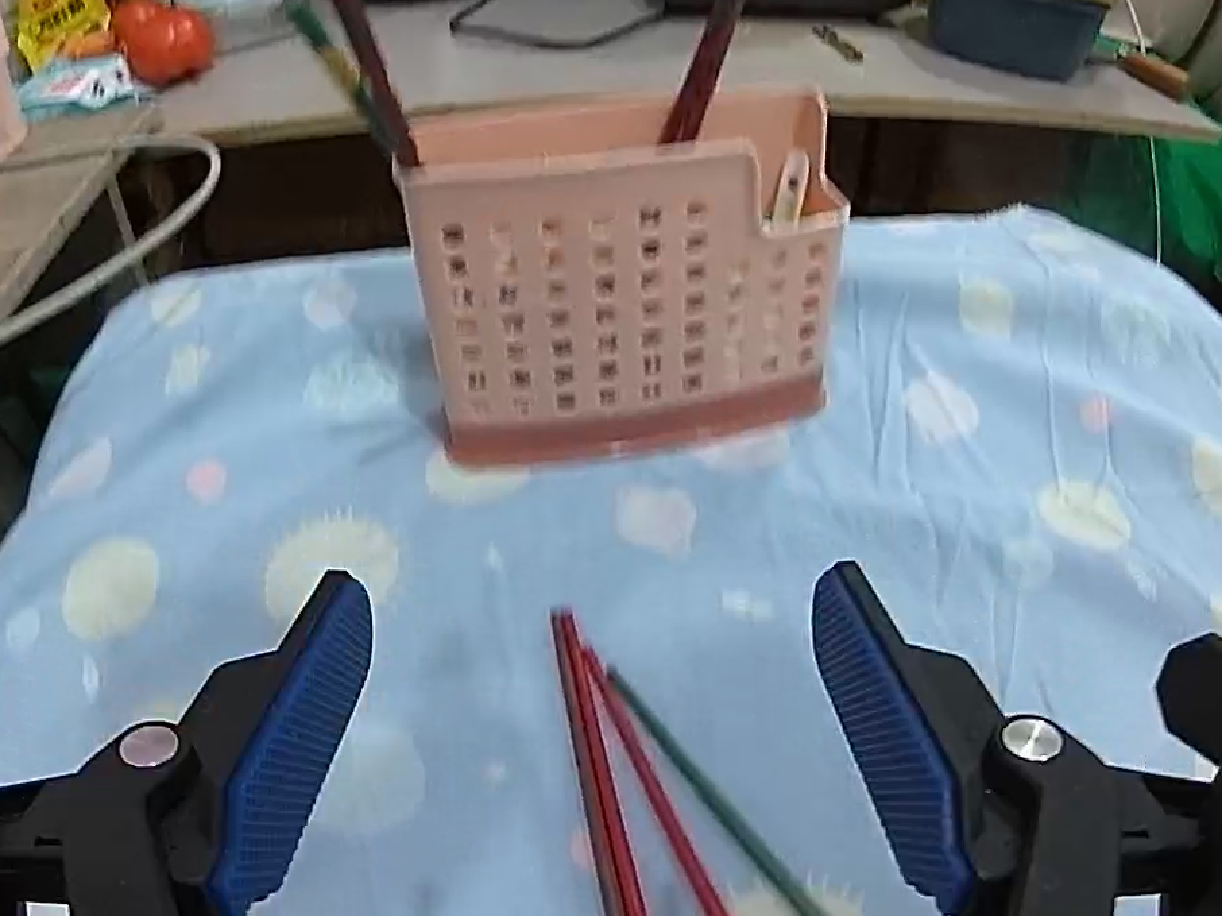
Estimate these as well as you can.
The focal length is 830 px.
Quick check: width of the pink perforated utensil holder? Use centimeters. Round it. 18
